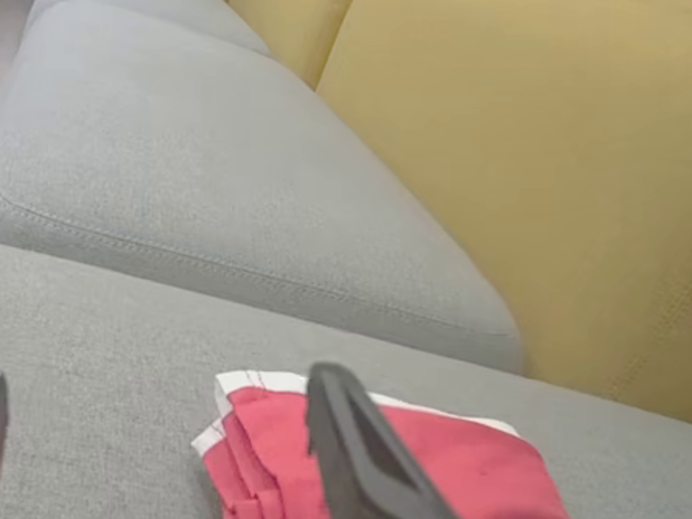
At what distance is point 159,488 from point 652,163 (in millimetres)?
632

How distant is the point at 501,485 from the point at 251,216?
43.7 cm

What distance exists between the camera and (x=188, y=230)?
0.64 meters

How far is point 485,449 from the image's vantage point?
321mm

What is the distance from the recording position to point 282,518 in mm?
242

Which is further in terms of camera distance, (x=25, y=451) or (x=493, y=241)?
(x=493, y=241)

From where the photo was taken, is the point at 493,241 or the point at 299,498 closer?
the point at 299,498

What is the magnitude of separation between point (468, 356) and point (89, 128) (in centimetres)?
42.3

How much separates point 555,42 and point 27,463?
0.86 m

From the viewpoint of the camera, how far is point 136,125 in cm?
78.3

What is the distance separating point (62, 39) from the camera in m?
1.07

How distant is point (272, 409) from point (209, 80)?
2.963ft

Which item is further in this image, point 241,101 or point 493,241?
point 241,101

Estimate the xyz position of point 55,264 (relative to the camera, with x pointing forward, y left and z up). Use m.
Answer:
(0.446, 0.177, -0.002)

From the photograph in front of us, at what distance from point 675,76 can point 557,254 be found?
19.0cm

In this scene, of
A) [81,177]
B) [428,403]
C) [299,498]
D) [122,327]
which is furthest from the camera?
[81,177]

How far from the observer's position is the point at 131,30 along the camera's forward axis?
1.25 meters

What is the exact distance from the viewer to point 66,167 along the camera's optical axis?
64.2 cm

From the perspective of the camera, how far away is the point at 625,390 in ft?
2.52

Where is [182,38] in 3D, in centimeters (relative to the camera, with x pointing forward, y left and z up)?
(136.8, 29.0, 39.8)

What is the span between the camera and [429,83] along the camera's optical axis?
122.5 cm

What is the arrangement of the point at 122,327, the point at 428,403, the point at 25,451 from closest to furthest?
the point at 25,451
the point at 122,327
the point at 428,403

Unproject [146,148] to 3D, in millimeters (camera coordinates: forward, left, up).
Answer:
(723, 189, 109)
